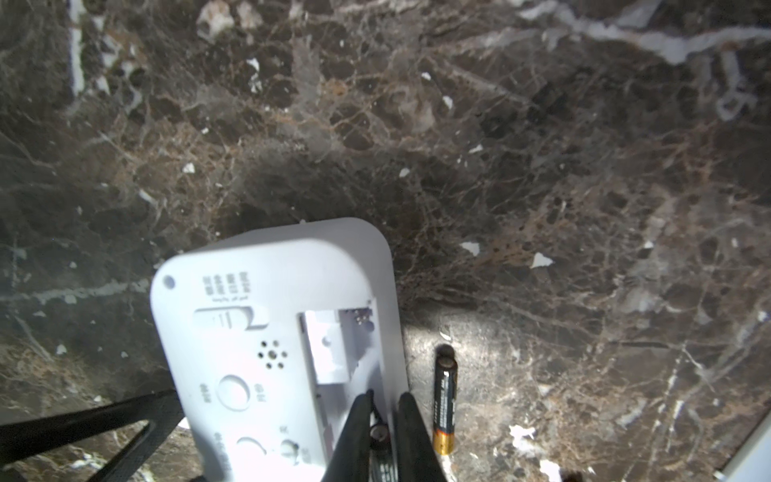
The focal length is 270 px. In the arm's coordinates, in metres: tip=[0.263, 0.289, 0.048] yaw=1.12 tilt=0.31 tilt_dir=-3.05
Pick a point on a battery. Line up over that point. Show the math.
Battery: pixel (445, 377)
Spot straight below the gripper: (383, 402)
Offset right in the image ≈ 0.024 m
Offset up in the image ≈ -0.007 m (as if seen from straight overhead; perspective puts the point's pixel above the landing spot)
Image right, in the arm's axes = (cos(yaw), sin(yaw)) = (cos(1.12), sin(1.12)) = (0.436, 0.900)
Image up, in the arm's axes = (-sin(yaw), cos(yaw)) = (-0.900, 0.436)
Move = offset right · image right + offset up · image up = 0.024 · (0.436, 0.900) + (-0.007) · (-0.900, 0.436) = (0.017, 0.019) m
Target = tip + move = (0.263, 0.289) + (0.017, 0.019) = (0.280, 0.308) m
Length of the move = √(0.017² + 0.019²) = 0.025 m
Lined up already (within 0.02 m)? 0.025 ≥ 0.02, so no
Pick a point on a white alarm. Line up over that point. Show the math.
White alarm: pixel (277, 310)
Spot straight below the gripper: (383, 402)
Offset right in the image ≈ -0.031 m
Offset up in the image ≈ 0.034 m
Image right, in the arm's axes = (cos(yaw), sin(yaw)) = (cos(1.12), sin(1.12)) = (0.436, 0.900)
Image up, in the arm's axes = (-sin(yaw), cos(yaw)) = (-0.900, 0.436)
Move = offset right · image right + offset up · image up = -0.031 · (0.436, 0.900) + 0.034 · (-0.900, 0.436) = (-0.044, -0.013) m
Target = tip + move = (0.263, 0.289) + (-0.044, -0.013) = (0.219, 0.276) m
Length of the move = √((-0.044)² + (-0.013)²) = 0.046 m
Lined up already (within 0.02 m)? 0.046 ≥ 0.02, so no
